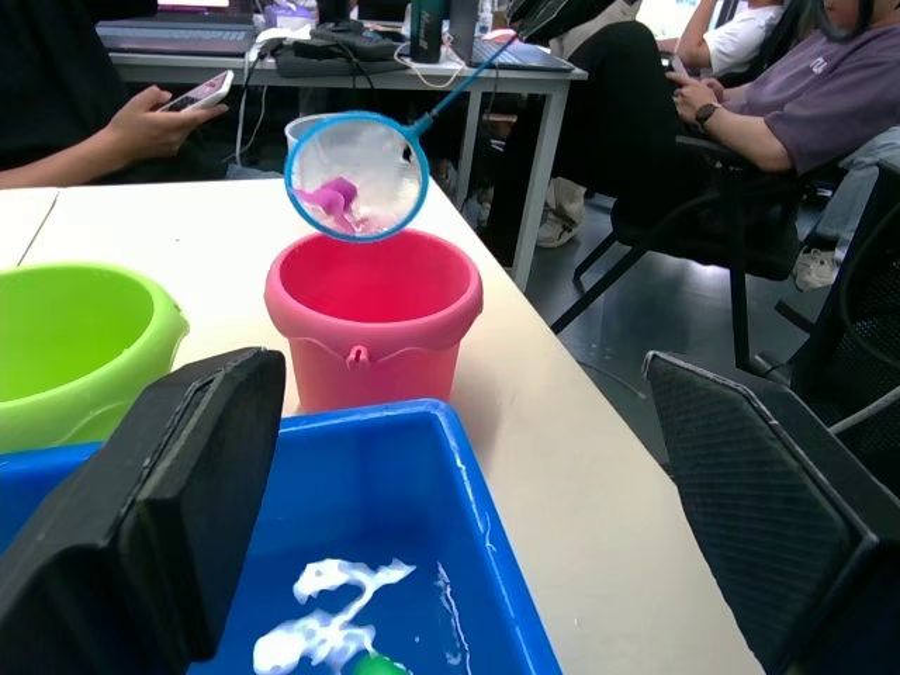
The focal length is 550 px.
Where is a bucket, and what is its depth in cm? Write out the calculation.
Position in the image: (391, 345)
Endpoints: (276, 326), (482, 306)
Apparent size = √((482 - 276)² + (326 - 306)²) = 207 px
True size ≈ 9.9 cm
Depth = focal length × true size / apparent size = 550 × 9.9 / 207 = 26.3 cm
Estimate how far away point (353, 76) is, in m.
0.98
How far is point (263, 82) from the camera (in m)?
0.95
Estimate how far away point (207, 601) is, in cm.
6.3
